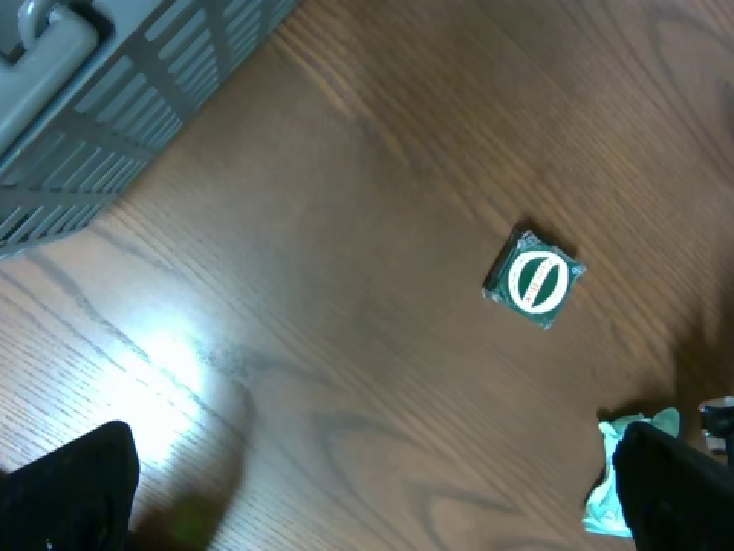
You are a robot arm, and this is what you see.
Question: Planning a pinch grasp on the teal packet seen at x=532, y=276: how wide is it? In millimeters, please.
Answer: 66 millimeters.

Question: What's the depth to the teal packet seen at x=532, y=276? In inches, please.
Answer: 16.2 inches.

